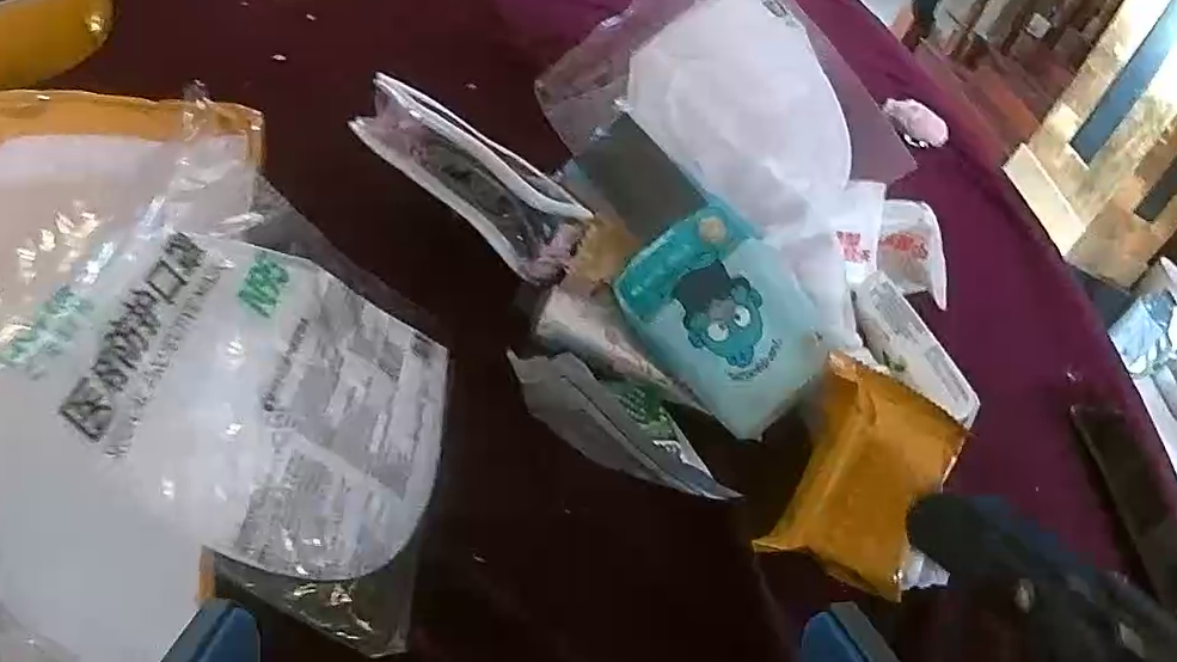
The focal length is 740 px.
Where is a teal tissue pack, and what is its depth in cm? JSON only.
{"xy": [722, 319], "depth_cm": 25.9}
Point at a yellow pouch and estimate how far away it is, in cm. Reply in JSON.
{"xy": [865, 486], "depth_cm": 24.2}
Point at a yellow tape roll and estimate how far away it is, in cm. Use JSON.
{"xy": [23, 14], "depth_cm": 27.6}
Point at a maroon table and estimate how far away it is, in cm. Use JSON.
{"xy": [566, 654], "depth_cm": 21.1}
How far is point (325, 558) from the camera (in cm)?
17.9
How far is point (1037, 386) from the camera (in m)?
0.38
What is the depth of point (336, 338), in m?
0.22
